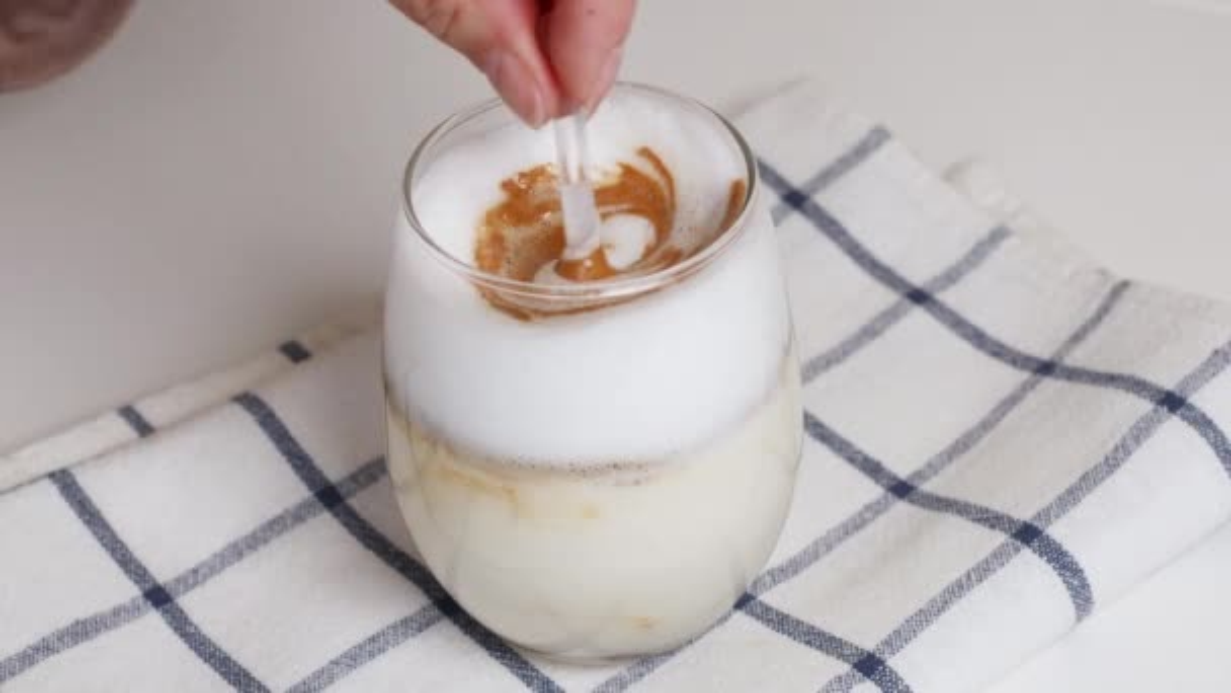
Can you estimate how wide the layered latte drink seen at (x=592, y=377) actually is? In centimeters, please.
8.6 cm
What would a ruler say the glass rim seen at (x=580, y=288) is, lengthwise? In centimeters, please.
7.1 cm
